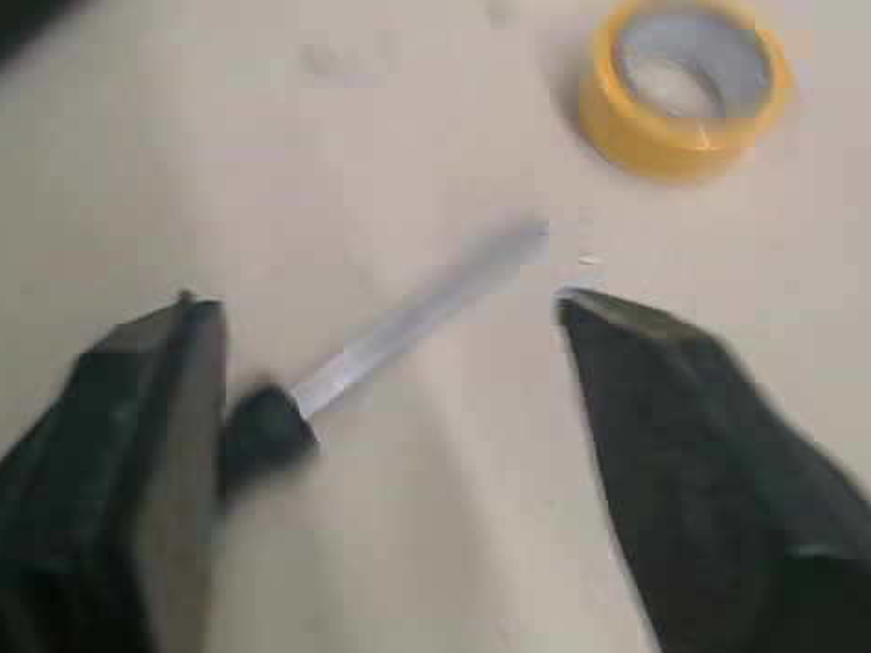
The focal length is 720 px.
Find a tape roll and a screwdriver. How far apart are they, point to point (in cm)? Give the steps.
Tape roll: at (688, 32), depth ≈ 17.3 cm
Screwdriver: at (267, 436), depth ≈ 14.1 cm
Difference across the image ≈ 13.2 cm
Depth difference = 17.3 − 14.1 = 3.2 cm
Total distance = √(difference across the image² + depth difference²) = √(13.2² + 3.2²) = 13.6 cm
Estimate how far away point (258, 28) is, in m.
0.192
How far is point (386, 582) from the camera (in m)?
0.138
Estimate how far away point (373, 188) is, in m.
0.172
